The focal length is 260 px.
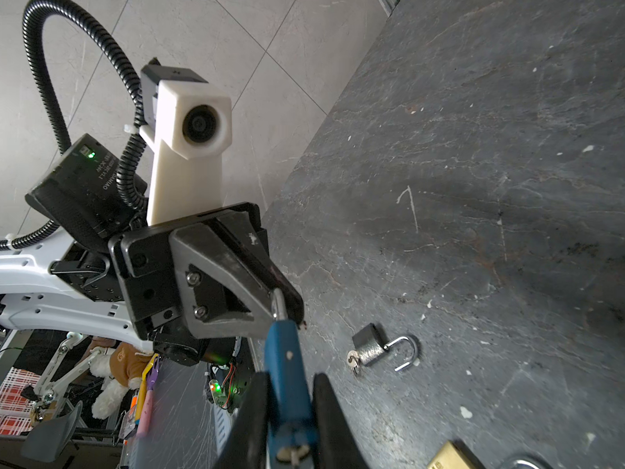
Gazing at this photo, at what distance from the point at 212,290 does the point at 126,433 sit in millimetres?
784

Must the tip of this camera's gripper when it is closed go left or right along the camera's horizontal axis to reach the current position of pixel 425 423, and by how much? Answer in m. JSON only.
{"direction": "right", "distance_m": 0.102}

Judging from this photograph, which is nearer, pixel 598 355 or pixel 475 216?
pixel 598 355

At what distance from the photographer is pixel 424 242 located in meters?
0.300

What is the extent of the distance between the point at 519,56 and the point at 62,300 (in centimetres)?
63.1

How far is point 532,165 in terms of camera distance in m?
0.255

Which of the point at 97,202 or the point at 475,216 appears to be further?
the point at 475,216

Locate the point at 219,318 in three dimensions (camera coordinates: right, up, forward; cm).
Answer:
(-5.6, -4.7, 15.1)

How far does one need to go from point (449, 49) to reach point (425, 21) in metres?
0.127

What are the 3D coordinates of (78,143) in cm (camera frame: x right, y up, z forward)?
(-16.5, 6.0, 17.0)

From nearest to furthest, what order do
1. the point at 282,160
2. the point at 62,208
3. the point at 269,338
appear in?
1. the point at 269,338
2. the point at 62,208
3. the point at 282,160

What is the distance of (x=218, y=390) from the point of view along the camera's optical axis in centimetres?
41.7

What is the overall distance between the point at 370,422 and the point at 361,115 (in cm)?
46.1

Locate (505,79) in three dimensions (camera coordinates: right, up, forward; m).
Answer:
(0.213, 0.162, 0.313)

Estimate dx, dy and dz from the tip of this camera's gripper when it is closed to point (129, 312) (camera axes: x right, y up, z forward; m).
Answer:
(-0.099, 0.008, 0.053)

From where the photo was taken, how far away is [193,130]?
13.4 cm

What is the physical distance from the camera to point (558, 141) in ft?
0.815

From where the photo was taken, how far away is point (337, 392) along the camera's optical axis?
0.967 feet

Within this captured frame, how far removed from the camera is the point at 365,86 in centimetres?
54.6

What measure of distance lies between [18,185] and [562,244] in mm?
853

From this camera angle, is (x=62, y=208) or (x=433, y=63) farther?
(x=433, y=63)

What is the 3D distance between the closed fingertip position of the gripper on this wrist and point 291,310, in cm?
3.7

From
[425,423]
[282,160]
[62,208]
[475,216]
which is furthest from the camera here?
[282,160]

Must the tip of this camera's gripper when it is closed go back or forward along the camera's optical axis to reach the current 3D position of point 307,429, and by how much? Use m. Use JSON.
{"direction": "back", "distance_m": 0.027}

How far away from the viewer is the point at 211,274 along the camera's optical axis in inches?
5.27

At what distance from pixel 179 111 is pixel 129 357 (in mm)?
906

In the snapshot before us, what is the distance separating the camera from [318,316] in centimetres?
36.5
